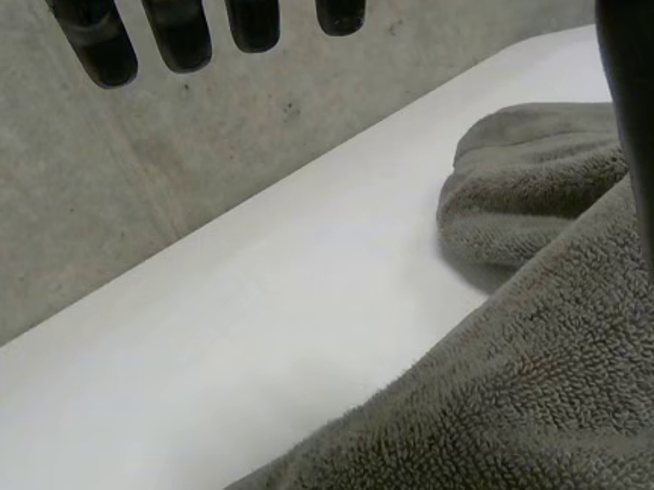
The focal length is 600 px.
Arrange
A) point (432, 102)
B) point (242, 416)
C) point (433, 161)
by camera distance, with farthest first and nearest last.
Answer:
point (432, 102) → point (433, 161) → point (242, 416)

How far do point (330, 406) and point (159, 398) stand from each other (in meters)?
0.135

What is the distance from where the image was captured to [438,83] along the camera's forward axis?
35.32 inches

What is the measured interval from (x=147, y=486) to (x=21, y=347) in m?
0.361

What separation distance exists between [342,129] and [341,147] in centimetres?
3.4

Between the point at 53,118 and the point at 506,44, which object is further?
the point at 506,44

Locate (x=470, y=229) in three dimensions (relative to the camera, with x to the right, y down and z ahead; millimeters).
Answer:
(87, -10, 357)

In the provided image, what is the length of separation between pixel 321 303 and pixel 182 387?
104mm

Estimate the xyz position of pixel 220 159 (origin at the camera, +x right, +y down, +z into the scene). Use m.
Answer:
(-0.129, -0.105, 0.735)

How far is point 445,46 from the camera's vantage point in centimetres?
89.8

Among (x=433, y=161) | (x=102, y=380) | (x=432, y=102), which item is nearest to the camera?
(x=102, y=380)

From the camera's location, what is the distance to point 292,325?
1.298ft

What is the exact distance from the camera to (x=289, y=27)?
30.05 inches

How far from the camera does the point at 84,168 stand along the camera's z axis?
65.7 cm

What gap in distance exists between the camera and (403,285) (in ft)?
1.256

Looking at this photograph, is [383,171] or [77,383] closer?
[77,383]

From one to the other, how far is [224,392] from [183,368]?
59 mm

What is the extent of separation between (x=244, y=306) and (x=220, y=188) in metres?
0.314

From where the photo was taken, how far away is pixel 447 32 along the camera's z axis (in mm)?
897

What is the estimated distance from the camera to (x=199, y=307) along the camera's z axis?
49.1 centimetres

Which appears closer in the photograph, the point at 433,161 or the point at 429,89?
the point at 433,161

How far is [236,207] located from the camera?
0.738 meters

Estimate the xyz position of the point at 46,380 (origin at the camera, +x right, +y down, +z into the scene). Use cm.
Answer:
(-22.4, 10.9, 48.9)
